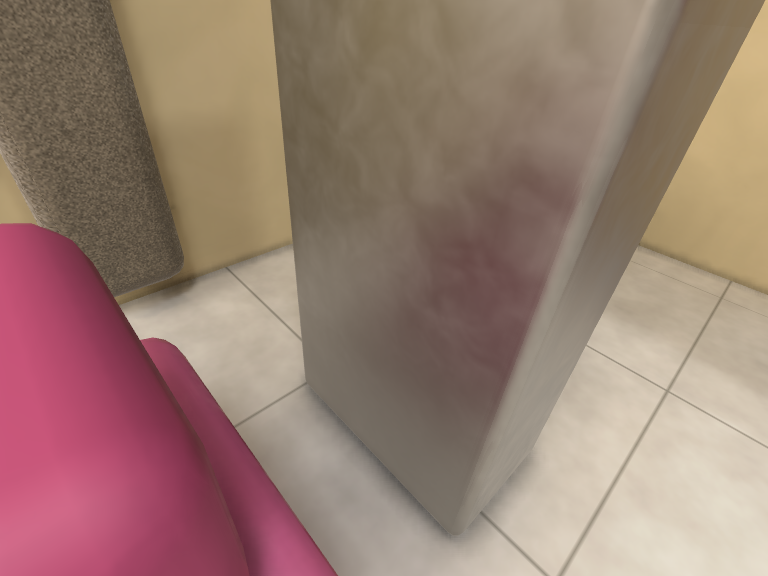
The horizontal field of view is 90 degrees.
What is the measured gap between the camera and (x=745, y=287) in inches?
56.39

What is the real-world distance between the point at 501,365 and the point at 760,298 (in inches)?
60.30

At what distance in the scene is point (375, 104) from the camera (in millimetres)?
432

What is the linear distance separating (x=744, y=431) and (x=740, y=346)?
0.366m

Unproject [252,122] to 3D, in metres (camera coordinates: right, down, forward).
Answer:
(-0.396, -0.498, 1.164)

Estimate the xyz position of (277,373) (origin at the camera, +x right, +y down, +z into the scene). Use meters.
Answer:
(-0.269, 0.216, 0.977)

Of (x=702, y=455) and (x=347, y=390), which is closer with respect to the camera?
(x=347, y=390)

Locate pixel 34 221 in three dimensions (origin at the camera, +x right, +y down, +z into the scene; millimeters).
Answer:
(-830, -158, 919)

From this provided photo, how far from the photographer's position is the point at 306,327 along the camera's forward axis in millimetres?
811

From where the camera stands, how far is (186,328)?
3.562ft

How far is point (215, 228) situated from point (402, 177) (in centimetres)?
98.0

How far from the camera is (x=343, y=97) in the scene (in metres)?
0.465

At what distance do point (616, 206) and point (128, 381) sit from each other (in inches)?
15.37

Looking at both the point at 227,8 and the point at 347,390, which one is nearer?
the point at 347,390

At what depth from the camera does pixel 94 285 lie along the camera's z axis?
0.273m

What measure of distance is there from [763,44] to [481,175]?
1.493 meters

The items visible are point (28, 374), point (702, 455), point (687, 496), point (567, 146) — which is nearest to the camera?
point (28, 374)

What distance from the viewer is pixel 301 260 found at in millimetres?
711

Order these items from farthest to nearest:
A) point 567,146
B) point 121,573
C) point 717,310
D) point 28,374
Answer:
1. point 717,310
2. point 567,146
3. point 28,374
4. point 121,573

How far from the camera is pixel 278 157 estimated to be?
127.8 cm

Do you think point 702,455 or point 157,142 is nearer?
point 702,455

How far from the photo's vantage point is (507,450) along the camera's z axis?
1.933 feet

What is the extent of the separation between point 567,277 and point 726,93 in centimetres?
148.6
